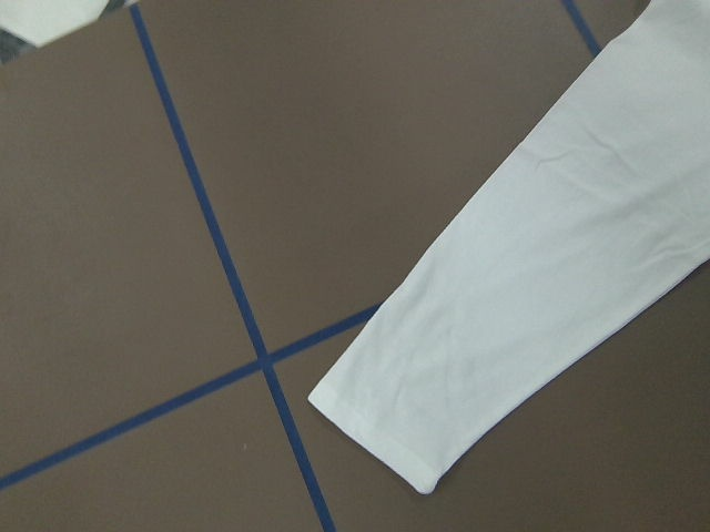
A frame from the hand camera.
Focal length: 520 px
Relative to the camera, the spot at (78, 131) sits at a depth of fifty-three centimetres.
The spot at (176, 396) appears at a camera distance of forty-six centimetres.
Measured from the camera, the spot at (178, 500) is forty-four centimetres away.
The distance of the spot at (178, 500) from the spot at (176, 396) is about nine centimetres.
The segment joining the spot at (419, 327) and the spot at (629, 181) has a length of twenty-three centimetres.
The camera sees the spot at (435, 278) at a depth of forty-six centimetres.
